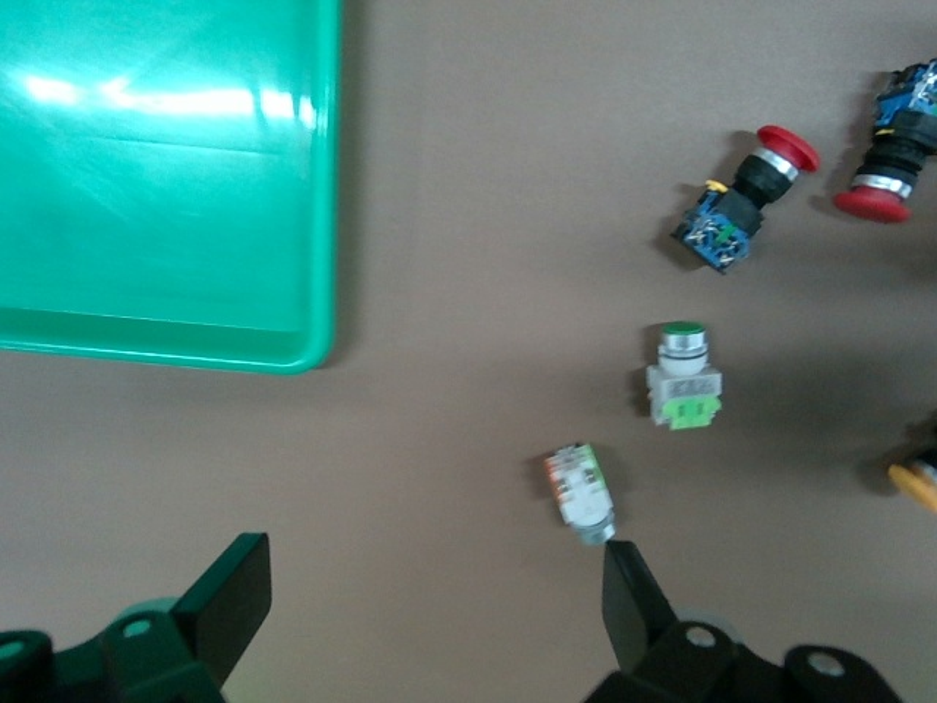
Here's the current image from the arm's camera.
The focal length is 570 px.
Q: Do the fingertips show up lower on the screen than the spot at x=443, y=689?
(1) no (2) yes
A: 1
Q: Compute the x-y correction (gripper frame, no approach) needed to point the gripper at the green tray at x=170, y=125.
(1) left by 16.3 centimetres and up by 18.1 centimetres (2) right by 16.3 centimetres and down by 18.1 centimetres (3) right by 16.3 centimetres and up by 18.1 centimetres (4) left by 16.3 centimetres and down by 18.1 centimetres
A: 1
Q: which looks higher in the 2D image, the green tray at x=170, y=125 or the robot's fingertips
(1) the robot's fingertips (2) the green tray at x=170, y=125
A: 2
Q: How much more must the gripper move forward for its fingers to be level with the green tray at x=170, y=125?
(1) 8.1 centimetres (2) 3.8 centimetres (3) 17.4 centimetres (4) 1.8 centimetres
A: 3
